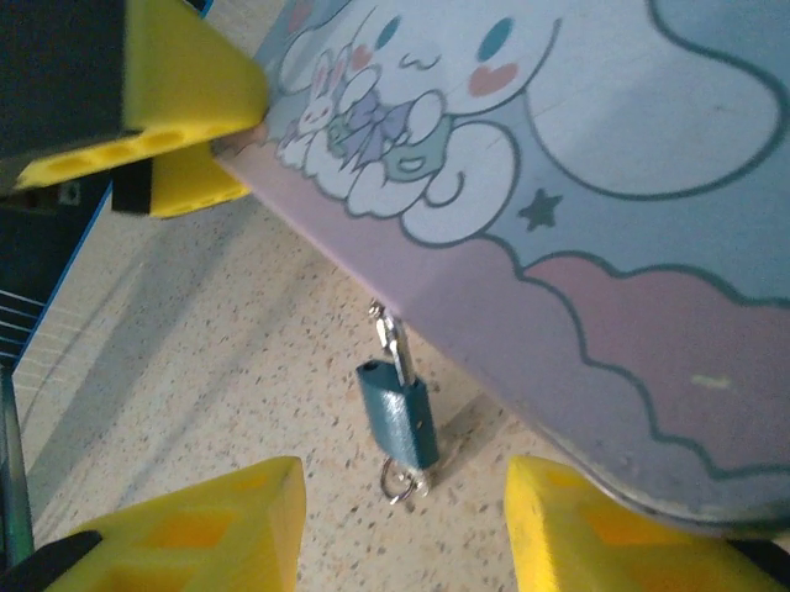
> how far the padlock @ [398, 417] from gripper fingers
Approximately 3.5 centimeters.
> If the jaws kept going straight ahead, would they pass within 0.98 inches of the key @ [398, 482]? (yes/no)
No.
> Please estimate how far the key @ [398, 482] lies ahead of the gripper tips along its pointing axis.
Approximately 4.2 centimeters.
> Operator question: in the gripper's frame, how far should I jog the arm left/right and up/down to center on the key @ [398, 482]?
0.1 centimeters left, then 4.6 centimeters down.
